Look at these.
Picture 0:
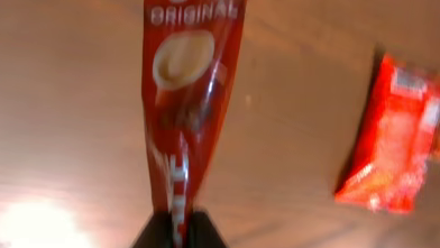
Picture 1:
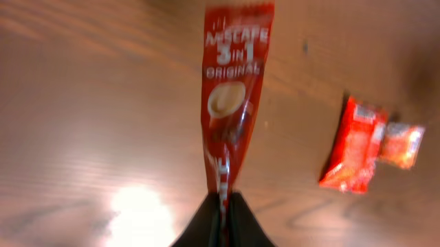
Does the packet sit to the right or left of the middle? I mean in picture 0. right
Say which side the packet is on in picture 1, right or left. right
